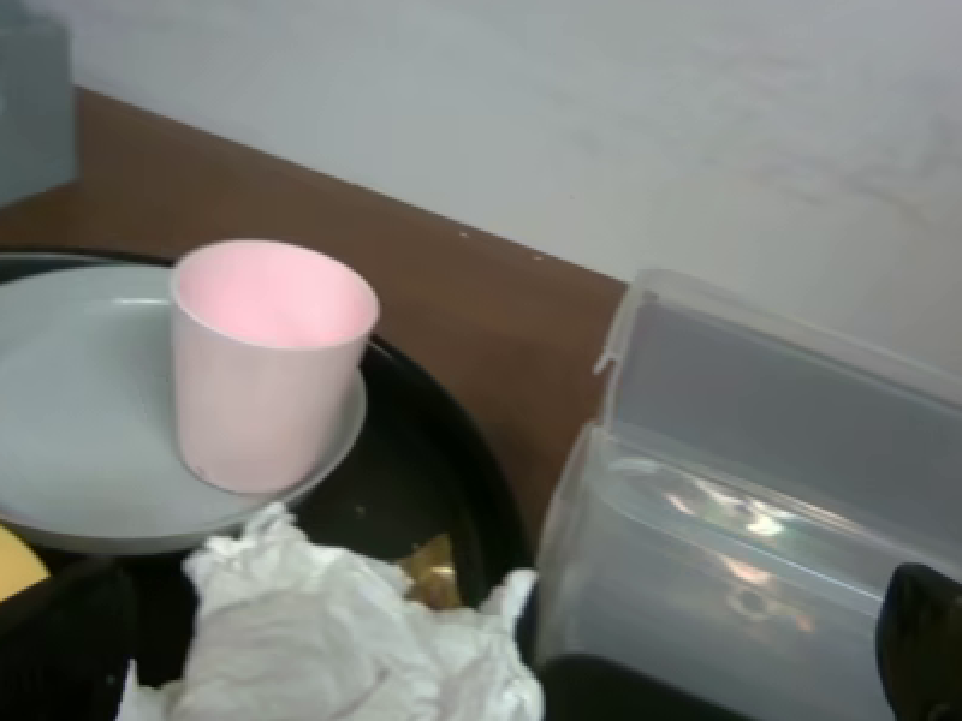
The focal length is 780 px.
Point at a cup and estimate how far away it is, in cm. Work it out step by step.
Pixel: (275, 308)
Edges: (174, 366), (357, 366)
Size in the image = 357 - 174 = 183 px
Real size ≈ 6.9 cm
Depth = focal length · real size / size in the image = 780 · 6.9 / 183 = 29.4 cm
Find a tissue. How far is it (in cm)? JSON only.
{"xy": [333, 666], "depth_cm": 22.4}
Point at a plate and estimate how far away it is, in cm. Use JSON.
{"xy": [30, 416], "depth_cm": 32.7}
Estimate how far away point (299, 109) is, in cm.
63.9
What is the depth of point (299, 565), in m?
0.262
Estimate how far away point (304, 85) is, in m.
0.628
